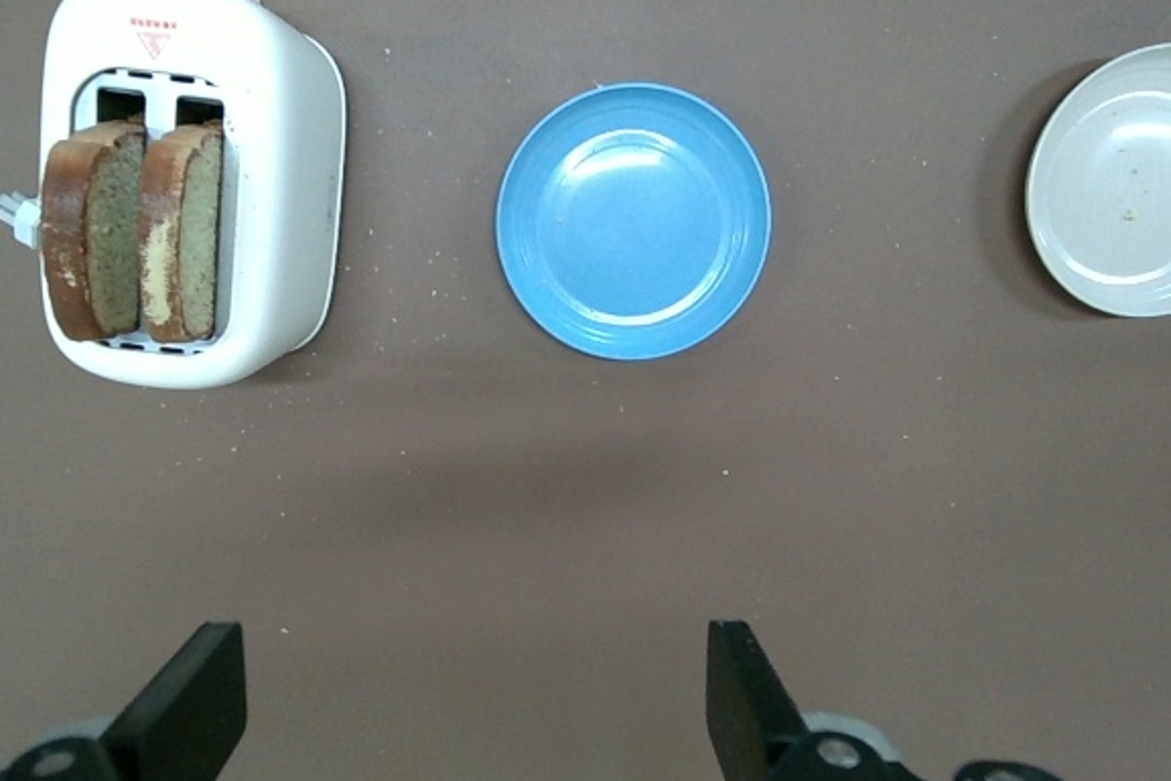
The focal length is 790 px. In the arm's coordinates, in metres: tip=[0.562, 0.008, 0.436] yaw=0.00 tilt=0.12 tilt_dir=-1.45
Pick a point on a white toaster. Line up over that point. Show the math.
White toaster: at (289, 201)
Going straight down, the gripper lands at: (506, 306)
Error right in the image ≈ -0.118 m
Error up in the image ≈ 0.085 m
Image right, in the arm's axes = (cos(yaw), sin(yaw)) = (cos(0.00), sin(0.00)) = (1.000, 0.000)
Image up, in the arm's axes = (-sin(yaw), cos(yaw)) = (0.000, 1.000)
Move = error right * image right + error up * image up = -0.118 * (1.000, 0.000) + 0.085 * (0.000, 1.000) = (-0.118, 0.085) m
Goal = tip + move = (0.562, 0.008) + (-0.118, 0.085) = (0.444, 0.093) m
Length of the move = sqrt((-0.118)^2 + 0.085^2) = 0.145 m
Lined up before the move (within 0.02 m)? 0.145 >= 0.02, so no
